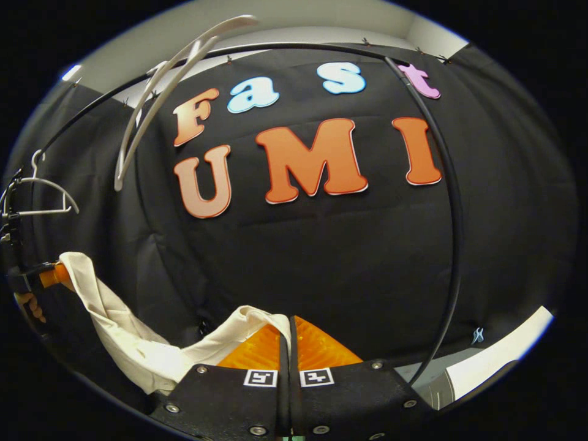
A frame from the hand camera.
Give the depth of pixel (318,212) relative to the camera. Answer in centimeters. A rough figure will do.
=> Somewhere near 74 centimeters.
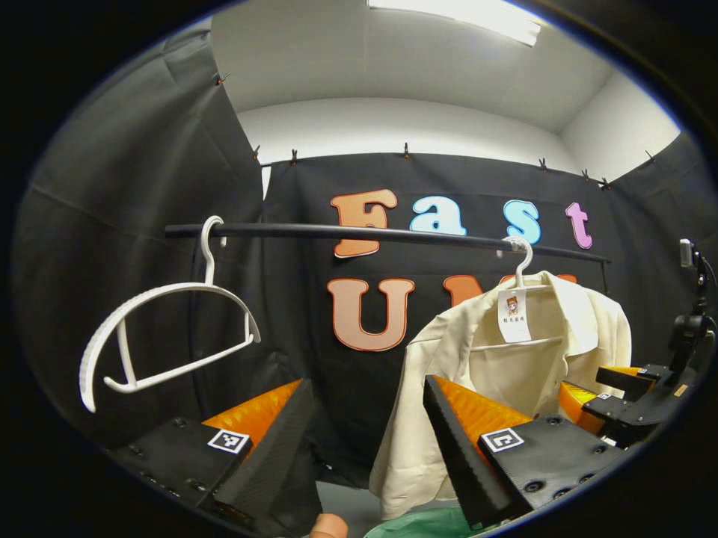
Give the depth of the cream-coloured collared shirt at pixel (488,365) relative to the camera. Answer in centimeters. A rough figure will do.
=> Somewhere near 31 centimeters.
